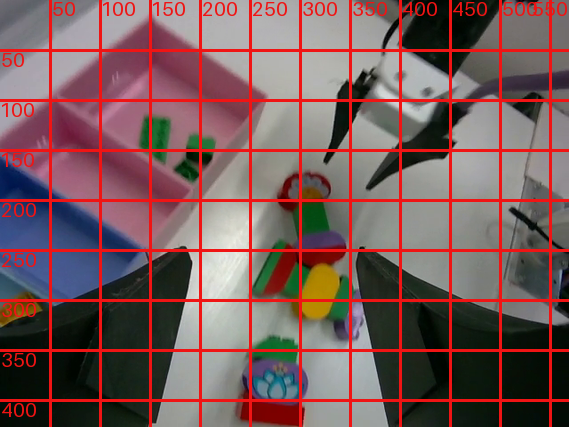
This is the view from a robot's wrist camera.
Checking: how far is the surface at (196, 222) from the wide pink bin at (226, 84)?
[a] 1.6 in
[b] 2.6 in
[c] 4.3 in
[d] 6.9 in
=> [d]
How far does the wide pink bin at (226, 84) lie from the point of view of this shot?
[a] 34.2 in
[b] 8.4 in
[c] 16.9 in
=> [c]
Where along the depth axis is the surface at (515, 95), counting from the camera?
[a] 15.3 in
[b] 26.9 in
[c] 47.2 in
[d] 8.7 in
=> [b]
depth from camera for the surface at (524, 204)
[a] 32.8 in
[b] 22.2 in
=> [b]
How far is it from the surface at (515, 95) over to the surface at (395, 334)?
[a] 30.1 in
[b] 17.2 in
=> [a]
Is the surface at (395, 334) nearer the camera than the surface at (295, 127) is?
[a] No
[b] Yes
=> [b]
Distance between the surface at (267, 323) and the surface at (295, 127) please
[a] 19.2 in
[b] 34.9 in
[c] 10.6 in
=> [c]
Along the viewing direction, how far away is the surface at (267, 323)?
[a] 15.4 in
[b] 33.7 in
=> [a]
